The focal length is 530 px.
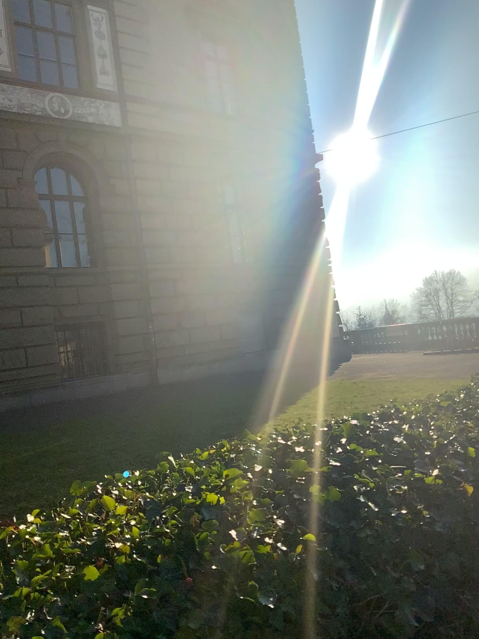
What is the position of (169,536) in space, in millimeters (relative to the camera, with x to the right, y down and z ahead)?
(-157, 513, 1211)

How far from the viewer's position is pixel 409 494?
1482mm

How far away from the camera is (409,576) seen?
1.22 m

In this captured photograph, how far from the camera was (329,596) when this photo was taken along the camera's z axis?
1170 millimetres

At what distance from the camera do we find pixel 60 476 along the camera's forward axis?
4328mm

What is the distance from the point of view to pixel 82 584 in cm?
103

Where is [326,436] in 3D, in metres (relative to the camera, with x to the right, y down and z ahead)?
(0.32, 0.46, 1.94)

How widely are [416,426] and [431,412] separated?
0.61 feet

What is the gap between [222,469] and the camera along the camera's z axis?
5.50 feet

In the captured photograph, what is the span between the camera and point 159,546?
3.84 feet

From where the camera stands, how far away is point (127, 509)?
1391 millimetres

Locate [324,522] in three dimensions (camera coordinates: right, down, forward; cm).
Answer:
(22, 54, 136)

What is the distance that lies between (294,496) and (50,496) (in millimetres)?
2947

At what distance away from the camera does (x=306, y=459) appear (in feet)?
5.59

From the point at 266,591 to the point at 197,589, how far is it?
149mm
